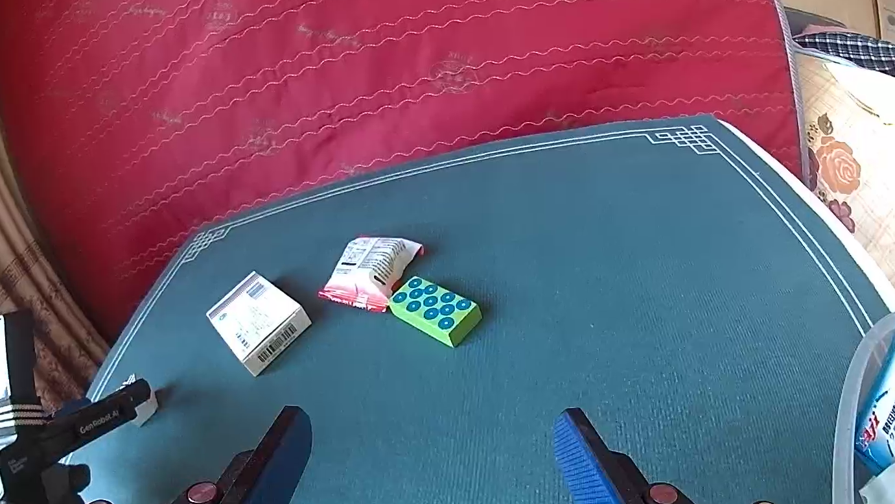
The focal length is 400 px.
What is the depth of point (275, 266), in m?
0.394
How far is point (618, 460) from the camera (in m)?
0.082
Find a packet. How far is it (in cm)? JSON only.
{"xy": [369, 268], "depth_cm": 29.1}
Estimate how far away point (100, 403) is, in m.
0.202
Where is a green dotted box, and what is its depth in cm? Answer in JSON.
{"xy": [427, 306], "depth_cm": 26.0}
